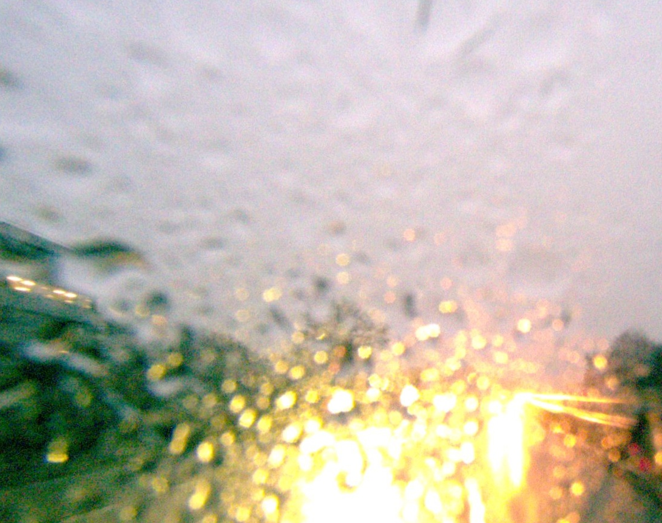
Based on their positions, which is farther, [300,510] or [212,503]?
[212,503]

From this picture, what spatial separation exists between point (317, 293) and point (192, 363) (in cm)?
2278

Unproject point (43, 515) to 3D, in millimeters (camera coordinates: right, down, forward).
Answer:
(-4293, 3922, 9207)

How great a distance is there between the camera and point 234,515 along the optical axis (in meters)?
8.05

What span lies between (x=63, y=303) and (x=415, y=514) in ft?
226

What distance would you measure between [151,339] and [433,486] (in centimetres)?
5577

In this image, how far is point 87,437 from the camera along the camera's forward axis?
41.8m

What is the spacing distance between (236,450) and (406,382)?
196 ft

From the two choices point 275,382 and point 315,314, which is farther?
point 275,382

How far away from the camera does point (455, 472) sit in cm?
1070

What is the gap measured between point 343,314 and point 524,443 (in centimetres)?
3104

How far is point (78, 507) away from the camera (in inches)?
385

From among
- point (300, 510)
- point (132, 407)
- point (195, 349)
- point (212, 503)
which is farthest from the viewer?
point (195, 349)

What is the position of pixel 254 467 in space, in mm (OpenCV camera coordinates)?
(-1838, 4964, 13578)

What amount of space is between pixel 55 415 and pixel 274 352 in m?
36.1

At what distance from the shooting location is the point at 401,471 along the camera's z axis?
1134cm

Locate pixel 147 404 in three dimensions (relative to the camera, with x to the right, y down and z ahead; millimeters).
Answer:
(-15774, 13000, 53661)

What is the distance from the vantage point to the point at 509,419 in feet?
114

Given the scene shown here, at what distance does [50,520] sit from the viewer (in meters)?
8.75

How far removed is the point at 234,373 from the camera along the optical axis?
63.9 metres

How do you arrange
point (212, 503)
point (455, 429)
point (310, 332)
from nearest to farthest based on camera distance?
1. point (212, 503)
2. point (455, 429)
3. point (310, 332)

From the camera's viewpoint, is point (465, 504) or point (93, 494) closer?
point (465, 504)

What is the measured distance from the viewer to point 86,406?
1659 inches
